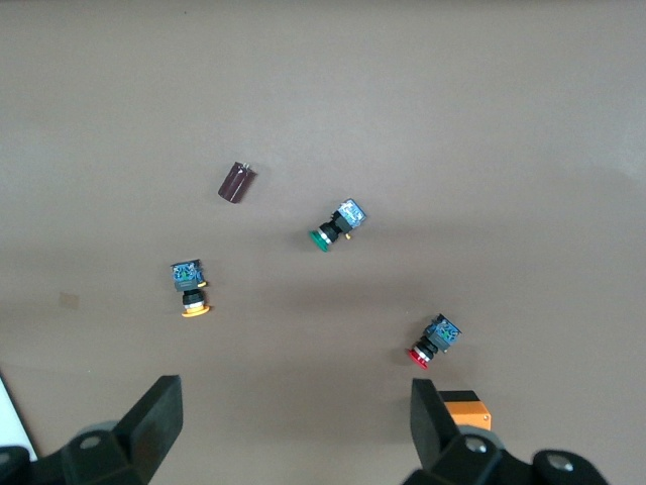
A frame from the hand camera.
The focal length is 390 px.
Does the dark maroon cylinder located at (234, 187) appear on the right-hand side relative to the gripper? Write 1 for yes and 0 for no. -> 0
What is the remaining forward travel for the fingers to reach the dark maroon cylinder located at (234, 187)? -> About 38.3 centimetres, forward only.
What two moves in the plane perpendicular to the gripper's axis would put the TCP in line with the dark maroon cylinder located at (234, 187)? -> Go 10.9 centimetres left and 9.3 centimetres up.
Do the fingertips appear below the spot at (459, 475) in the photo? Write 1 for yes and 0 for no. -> 0.
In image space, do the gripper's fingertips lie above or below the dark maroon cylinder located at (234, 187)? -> In the picture, the gripper's fingertips are below the dark maroon cylinder located at (234, 187).
